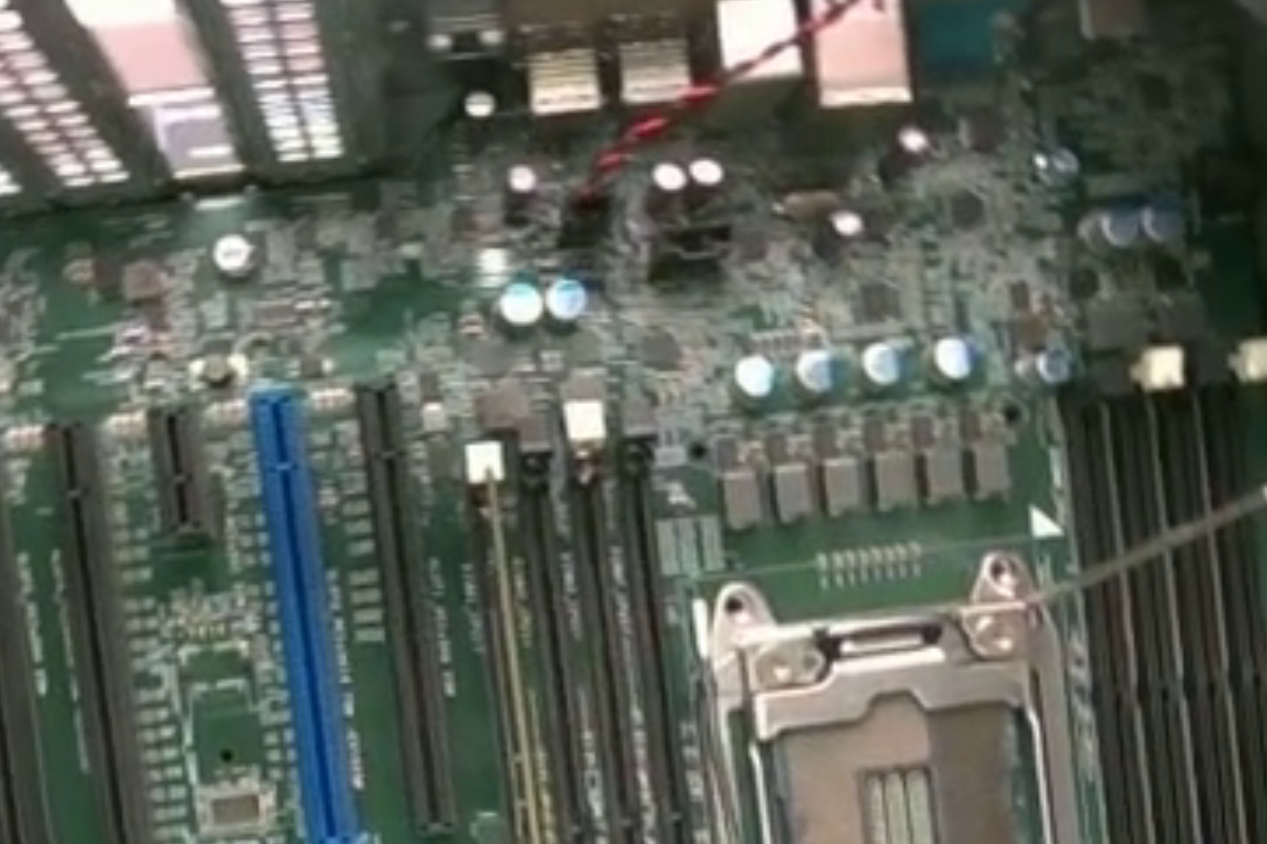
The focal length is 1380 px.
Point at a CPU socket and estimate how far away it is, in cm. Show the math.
Position in the image: (890, 751)
Opposite edges: (719, 836), (1074, 794)
Size in the image = √((1074 − 719)² + (836 − 794)²) = 357 px
Actual size ≈ 7.6 cm
Depth = focal length × actual size ÷ size in the image = 1380 × 7.6 ÷ 357 = 29.4 cm
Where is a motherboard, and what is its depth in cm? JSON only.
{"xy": [495, 586], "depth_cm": 27.2}
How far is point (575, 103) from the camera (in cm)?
26.4
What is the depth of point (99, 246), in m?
0.275
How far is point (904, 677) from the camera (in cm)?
28.0
